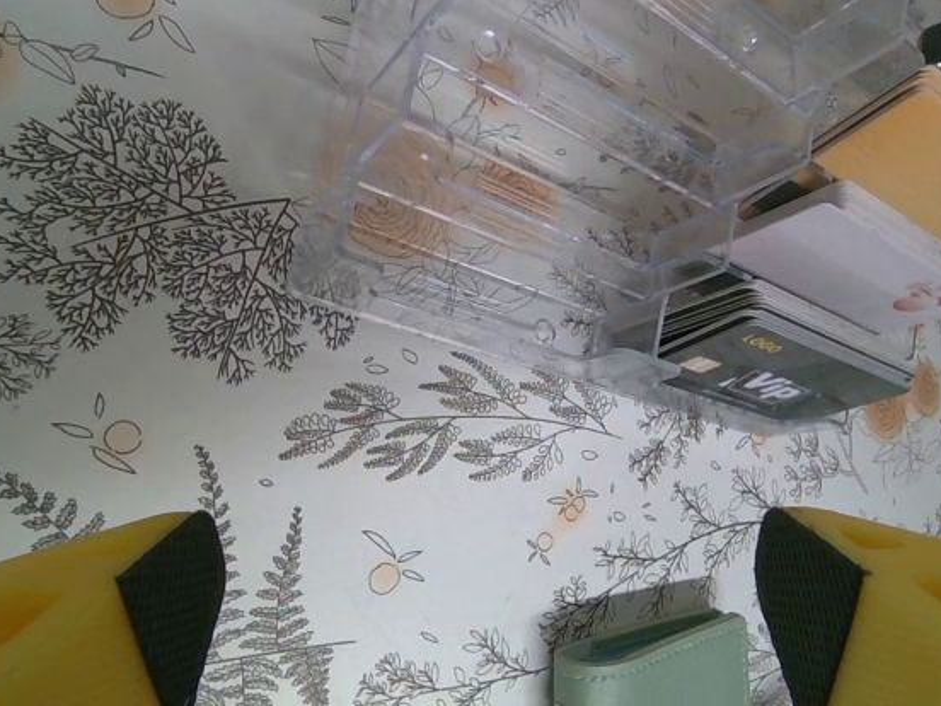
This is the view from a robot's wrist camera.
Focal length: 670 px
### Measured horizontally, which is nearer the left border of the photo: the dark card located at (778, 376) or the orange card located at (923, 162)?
The dark card

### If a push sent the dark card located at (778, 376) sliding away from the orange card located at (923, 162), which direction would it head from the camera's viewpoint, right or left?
Left

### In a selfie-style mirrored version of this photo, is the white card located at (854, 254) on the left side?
Yes

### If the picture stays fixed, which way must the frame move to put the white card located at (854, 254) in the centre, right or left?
Right

